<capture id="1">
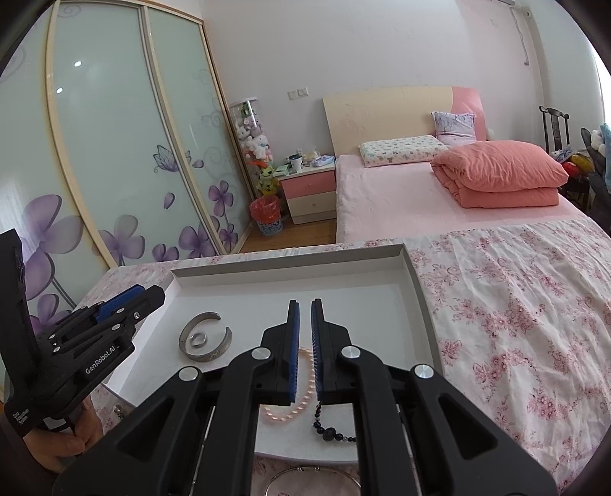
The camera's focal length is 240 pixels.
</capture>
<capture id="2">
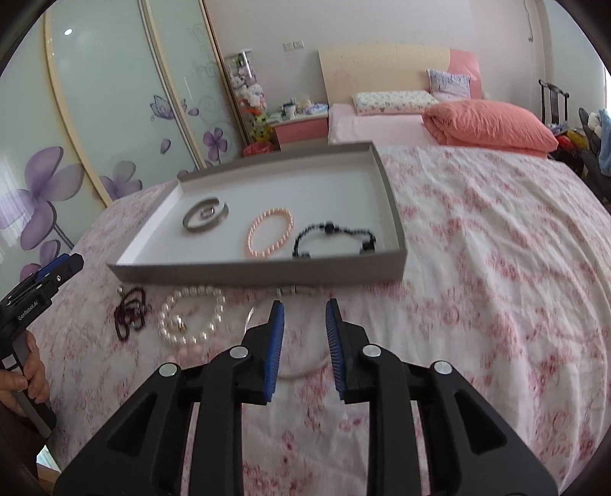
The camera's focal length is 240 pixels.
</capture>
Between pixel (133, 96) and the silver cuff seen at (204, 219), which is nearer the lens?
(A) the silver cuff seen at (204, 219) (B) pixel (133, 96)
A
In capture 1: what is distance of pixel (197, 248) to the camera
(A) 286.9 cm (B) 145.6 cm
B
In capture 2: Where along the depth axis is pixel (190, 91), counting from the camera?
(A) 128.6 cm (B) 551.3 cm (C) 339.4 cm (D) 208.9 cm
A
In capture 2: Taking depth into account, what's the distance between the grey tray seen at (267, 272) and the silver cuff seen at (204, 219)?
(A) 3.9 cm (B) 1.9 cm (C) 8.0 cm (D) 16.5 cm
D
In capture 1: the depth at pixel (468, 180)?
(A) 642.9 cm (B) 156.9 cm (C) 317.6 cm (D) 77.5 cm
D
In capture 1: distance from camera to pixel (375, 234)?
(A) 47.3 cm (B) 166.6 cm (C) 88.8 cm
C
